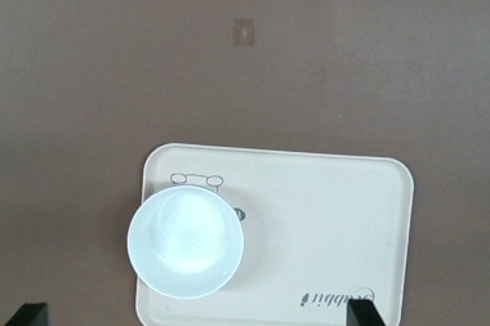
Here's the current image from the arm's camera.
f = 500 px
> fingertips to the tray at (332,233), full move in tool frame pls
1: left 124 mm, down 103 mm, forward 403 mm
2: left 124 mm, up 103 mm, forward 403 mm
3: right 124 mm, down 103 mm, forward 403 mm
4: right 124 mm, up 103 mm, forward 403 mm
3
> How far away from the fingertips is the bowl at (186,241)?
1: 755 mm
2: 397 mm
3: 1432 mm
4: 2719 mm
2
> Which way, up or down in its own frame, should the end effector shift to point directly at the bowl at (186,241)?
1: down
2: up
1
